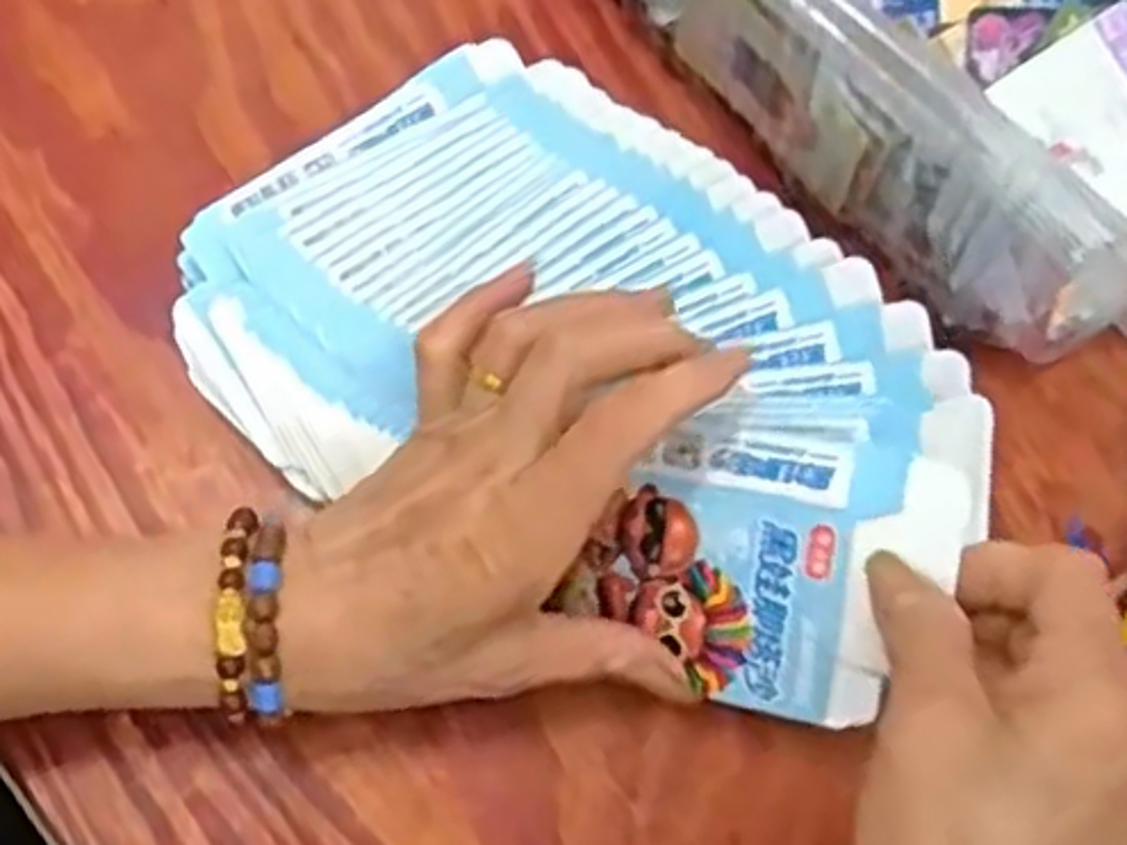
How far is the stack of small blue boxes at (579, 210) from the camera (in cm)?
40.5
